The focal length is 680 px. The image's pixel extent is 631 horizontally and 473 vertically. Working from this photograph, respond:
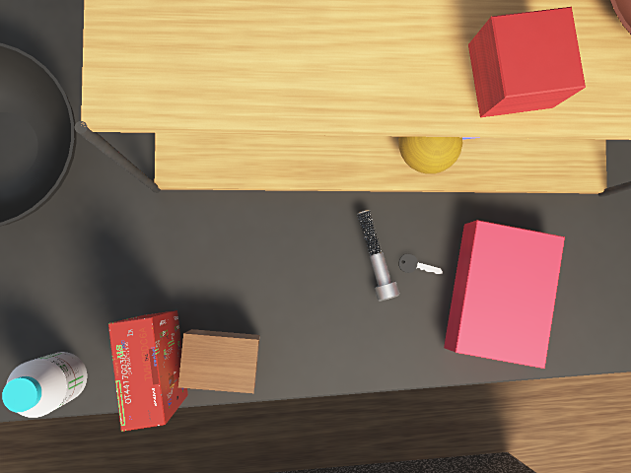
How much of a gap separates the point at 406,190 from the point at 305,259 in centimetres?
13.5

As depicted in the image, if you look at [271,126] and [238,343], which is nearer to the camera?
[271,126]

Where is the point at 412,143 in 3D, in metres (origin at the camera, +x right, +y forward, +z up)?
(0.099, 0.694, 0.095)

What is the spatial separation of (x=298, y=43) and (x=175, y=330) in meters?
0.357

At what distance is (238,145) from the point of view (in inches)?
28.98

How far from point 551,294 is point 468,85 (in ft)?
1.063

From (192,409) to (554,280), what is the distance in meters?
0.959

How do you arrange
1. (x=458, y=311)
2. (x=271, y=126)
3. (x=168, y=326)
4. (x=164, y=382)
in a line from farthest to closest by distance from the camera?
1. (x=458, y=311)
2. (x=168, y=326)
3. (x=164, y=382)
4. (x=271, y=126)

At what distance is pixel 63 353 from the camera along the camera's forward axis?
71.1 cm

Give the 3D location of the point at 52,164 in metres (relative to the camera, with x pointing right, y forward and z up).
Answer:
(-0.280, 0.724, 0.077)

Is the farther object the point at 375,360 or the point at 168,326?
the point at 375,360

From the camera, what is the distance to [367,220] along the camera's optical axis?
2.407ft

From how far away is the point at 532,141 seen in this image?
2.484 ft

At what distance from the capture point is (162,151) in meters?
0.731

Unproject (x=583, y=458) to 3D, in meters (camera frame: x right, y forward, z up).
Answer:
(0.590, 1.498, -0.490)

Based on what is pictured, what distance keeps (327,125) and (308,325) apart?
0.330 metres

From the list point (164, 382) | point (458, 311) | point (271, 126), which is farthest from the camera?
point (458, 311)

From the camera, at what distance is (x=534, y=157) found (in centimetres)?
75.6

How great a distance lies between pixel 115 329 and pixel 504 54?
377mm

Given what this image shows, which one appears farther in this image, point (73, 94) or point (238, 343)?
point (73, 94)

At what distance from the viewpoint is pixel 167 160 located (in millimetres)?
730

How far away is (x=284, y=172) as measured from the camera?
73.7cm

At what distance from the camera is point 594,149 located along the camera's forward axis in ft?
2.496
